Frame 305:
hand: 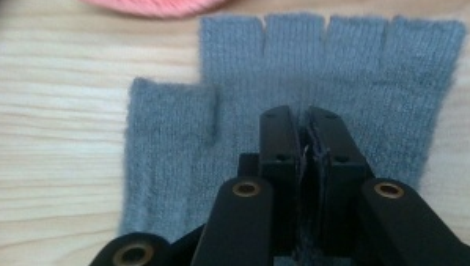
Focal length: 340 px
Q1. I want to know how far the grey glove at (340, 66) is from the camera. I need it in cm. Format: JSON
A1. {"answer_cm": 11.8}

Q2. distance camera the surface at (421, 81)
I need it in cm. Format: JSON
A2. {"answer_cm": 10.9}

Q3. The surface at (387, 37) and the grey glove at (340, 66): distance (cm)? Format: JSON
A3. {"answer_cm": 2.2}

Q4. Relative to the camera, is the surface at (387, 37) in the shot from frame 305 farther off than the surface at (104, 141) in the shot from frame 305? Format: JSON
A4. {"answer": false}

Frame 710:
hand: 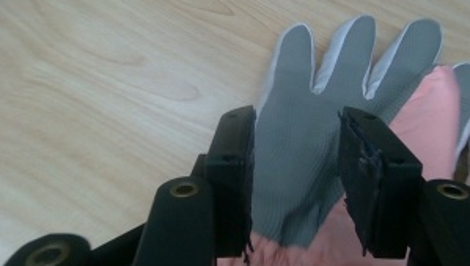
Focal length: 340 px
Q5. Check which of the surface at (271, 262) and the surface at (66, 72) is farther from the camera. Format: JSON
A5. {"answer": "surface at (66, 72)"}

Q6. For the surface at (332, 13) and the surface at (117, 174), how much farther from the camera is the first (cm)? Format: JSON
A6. {"answer_cm": 4.2}

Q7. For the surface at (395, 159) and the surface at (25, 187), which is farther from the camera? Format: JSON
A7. {"answer": "surface at (25, 187)"}

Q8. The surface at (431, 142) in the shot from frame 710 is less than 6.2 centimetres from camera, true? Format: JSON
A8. {"answer": false}

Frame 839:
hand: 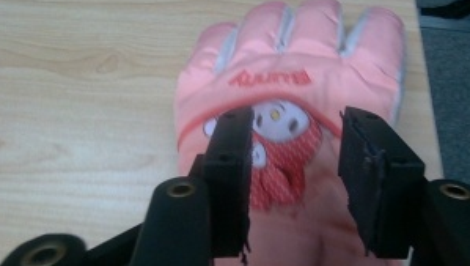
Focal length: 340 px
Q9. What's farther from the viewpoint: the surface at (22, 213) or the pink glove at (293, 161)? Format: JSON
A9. {"answer": "surface at (22, 213)"}

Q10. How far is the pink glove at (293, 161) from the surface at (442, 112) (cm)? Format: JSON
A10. {"answer_cm": 88.8}

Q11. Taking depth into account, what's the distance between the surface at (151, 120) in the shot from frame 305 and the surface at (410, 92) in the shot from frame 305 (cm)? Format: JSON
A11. {"answer_cm": 9.1}

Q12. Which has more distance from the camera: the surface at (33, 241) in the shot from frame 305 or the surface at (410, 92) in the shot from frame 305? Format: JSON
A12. {"answer": "surface at (33, 241) in the shot from frame 305"}

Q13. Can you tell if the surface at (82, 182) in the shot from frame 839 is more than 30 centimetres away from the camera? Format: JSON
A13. {"answer": false}

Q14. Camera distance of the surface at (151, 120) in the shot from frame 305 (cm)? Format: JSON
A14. {"answer_cm": 12.7}

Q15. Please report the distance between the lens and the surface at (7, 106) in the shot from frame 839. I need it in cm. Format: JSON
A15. {"answer_cm": 20.2}

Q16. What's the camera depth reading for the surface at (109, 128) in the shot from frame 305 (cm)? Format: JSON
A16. {"answer_cm": 14.5}

